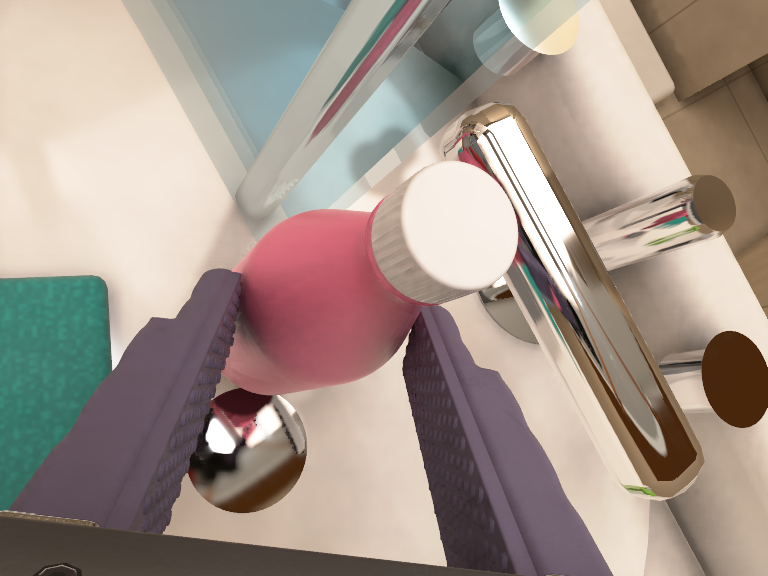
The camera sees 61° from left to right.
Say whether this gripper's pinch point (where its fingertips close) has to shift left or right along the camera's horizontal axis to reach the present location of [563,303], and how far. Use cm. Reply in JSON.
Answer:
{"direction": "right", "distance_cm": 7.7}

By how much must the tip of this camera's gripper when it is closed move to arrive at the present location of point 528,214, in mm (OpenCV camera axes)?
(65, -35, 5)

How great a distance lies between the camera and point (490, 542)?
108 millimetres

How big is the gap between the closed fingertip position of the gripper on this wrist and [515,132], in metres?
0.088

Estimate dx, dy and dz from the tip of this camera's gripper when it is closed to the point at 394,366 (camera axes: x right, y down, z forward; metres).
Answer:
(0.024, 0.028, 0.122)

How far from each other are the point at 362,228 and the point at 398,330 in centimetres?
3.2

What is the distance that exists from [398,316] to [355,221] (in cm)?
2.6

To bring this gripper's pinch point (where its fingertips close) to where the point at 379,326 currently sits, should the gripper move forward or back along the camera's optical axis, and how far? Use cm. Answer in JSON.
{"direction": "back", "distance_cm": 3.8}

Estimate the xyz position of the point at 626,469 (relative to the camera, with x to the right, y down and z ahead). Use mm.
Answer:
(82, 61, 222)

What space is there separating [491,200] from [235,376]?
5.71 inches

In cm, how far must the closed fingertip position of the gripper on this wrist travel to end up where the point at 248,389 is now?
6.9

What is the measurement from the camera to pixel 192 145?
309 millimetres

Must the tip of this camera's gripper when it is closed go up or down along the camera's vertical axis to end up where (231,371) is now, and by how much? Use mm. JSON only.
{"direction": "down", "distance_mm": 20}

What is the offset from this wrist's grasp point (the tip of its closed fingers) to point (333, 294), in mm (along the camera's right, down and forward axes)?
(6, -9, -42)

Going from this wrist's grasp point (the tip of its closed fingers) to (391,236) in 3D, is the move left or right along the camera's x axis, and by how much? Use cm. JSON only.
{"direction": "right", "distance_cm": 2.0}

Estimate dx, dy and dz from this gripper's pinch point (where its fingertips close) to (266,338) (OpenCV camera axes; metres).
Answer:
(-0.015, 0.004, -0.017)

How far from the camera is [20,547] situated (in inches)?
2.66

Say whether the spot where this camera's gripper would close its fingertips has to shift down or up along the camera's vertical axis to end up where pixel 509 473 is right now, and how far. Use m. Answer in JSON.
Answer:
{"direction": "down", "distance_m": 0.023}

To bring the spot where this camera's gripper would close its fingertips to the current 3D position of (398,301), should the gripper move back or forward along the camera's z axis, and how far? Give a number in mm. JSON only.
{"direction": "back", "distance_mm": 50}

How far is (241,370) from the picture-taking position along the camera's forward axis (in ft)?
0.765
